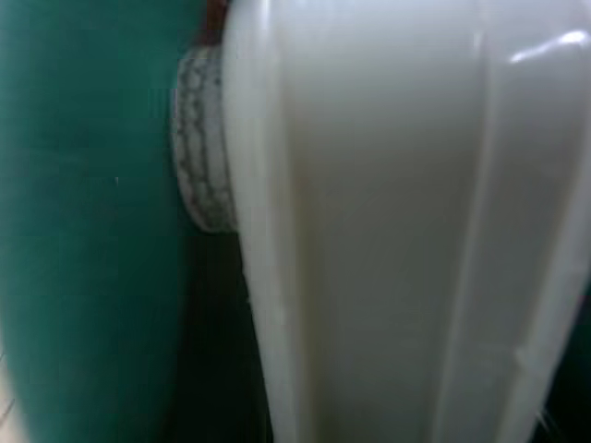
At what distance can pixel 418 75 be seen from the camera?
0.048 meters

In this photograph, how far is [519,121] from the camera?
49 mm

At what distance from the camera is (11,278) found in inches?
1.65

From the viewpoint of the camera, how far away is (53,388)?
1.87 inches

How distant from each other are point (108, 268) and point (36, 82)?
0.075 ft

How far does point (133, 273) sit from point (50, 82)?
0.082 ft

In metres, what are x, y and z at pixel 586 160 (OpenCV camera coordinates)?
(0.039, -0.008, 0.048)

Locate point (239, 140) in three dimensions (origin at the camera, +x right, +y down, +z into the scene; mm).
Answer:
(-7, -11, 48)

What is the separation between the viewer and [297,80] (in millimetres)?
46

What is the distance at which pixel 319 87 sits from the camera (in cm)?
4.7

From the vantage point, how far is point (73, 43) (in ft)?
0.136

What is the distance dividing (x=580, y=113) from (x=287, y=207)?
4.0cm

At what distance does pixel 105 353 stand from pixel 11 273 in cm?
1.5

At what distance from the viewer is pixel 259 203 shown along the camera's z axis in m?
0.050
